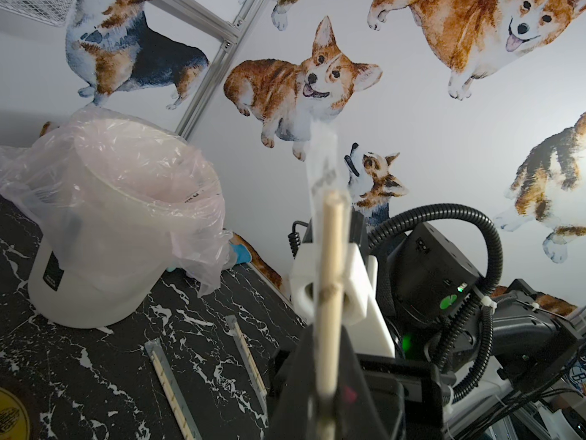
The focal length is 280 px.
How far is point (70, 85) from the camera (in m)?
0.534
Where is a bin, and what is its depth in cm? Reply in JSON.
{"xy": [104, 240], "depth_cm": 31.7}
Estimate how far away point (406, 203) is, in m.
0.690
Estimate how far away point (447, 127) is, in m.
0.649
